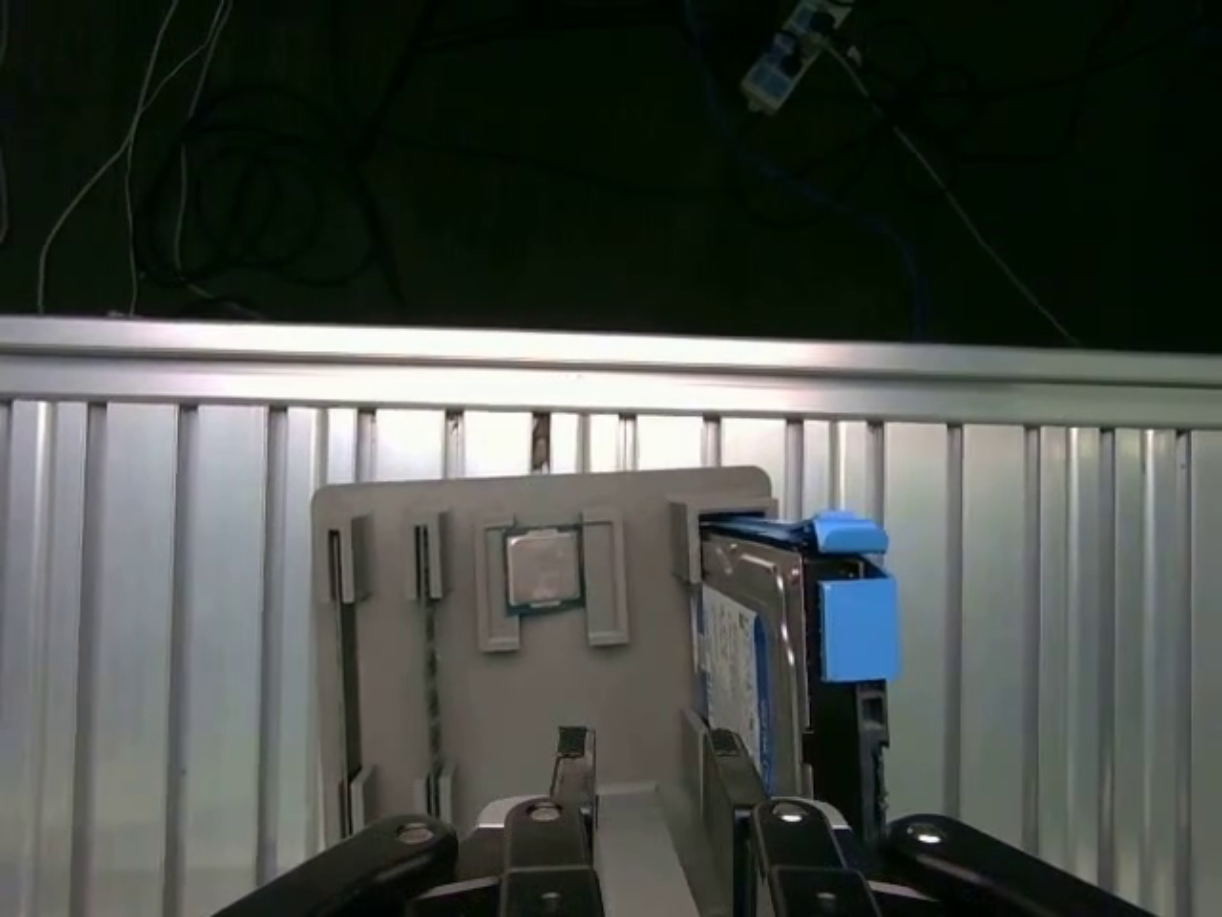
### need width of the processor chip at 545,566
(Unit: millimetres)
My estimate is 32 millimetres.

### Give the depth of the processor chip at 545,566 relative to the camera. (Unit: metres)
Depth: 0.332 metres.

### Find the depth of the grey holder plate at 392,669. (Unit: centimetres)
Roughly 33.4 centimetres.

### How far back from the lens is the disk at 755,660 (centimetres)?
It's about 23.8 centimetres away.

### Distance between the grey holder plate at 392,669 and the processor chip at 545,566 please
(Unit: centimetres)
Looks like 8.2 centimetres.

